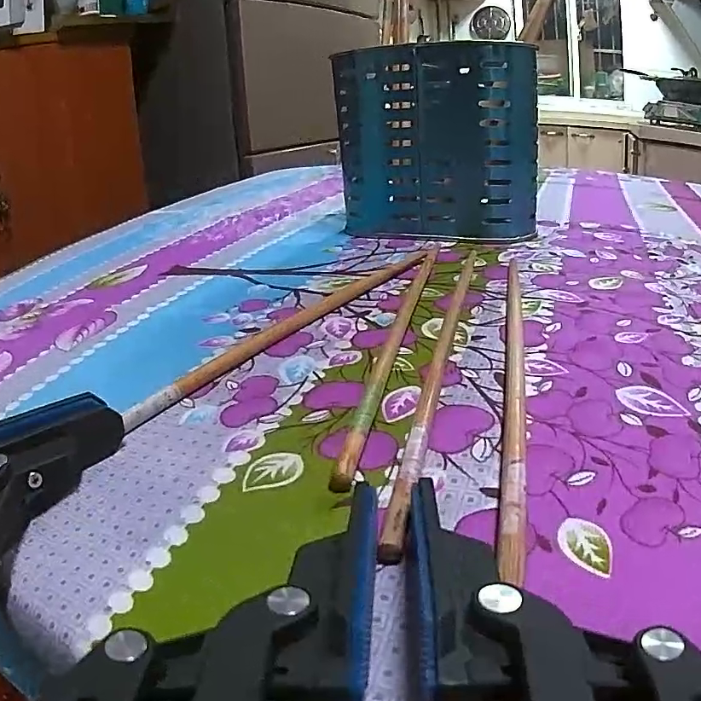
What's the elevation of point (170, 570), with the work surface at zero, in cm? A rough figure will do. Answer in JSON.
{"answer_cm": 0}

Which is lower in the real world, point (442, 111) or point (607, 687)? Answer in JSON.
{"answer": "point (607, 687)"}

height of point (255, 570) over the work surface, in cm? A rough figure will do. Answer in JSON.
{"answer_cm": 0}

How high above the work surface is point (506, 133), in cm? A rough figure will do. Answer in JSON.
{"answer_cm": 8}

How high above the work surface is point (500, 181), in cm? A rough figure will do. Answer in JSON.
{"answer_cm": 4}

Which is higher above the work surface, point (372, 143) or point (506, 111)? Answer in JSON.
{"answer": "point (506, 111)"}

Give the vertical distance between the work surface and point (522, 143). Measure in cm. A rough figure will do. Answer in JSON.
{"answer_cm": 7}

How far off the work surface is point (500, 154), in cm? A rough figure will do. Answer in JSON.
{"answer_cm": 6}

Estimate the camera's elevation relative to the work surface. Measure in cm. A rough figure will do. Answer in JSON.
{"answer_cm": 10}

